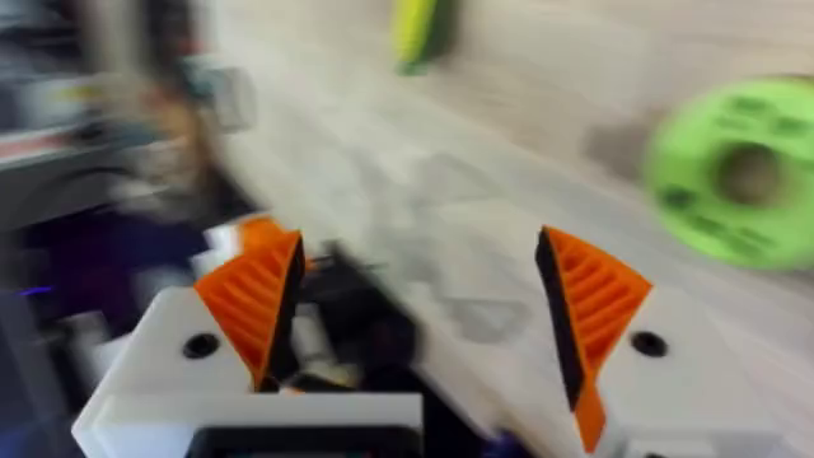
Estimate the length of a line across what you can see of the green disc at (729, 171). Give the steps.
Actual span ≈ 8.7 cm
Edges: (729, 87), (729, 262)
Apparent span = 262 − 87 = 175 px
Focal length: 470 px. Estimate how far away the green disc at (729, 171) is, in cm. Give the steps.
Depth = focal length × actual span / apparent span = 470 × 8.7 / 175 = 23.4 cm
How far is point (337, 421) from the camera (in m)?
0.114
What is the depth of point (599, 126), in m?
0.286
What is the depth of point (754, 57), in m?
0.216
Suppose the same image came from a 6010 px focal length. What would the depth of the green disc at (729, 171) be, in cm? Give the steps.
Depth = focal length × actual span / apparent span = 6010 × 8.7 / 175 = 298.8 cm
